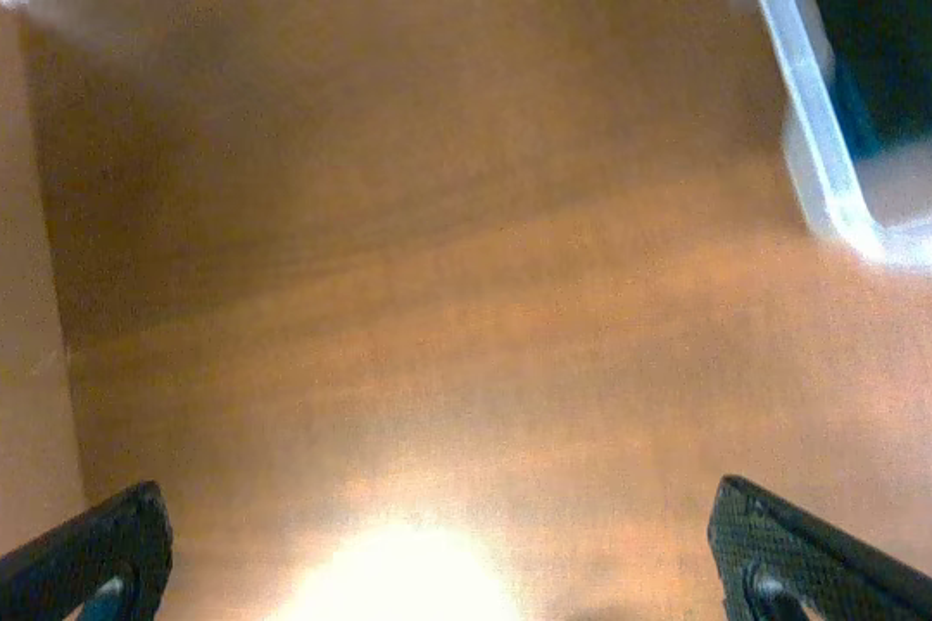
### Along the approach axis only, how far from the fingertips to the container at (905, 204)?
Roughly 24.1 cm ahead of the tips.

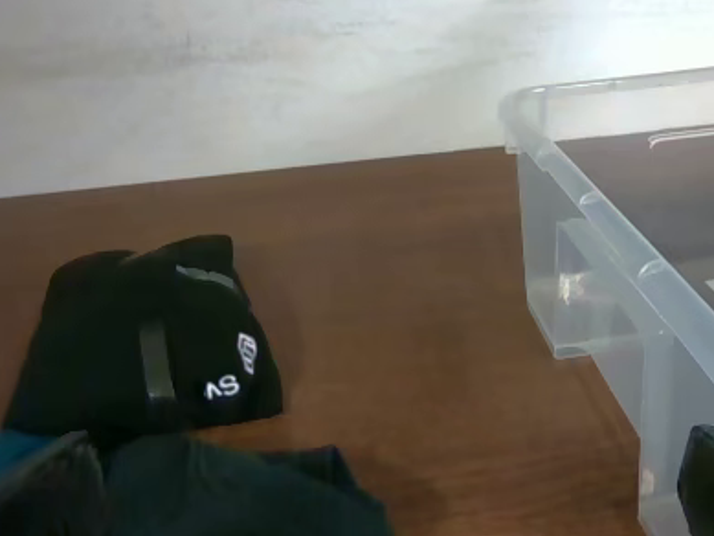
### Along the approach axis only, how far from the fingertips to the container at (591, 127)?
Roughly 27.5 cm ahead of the tips.

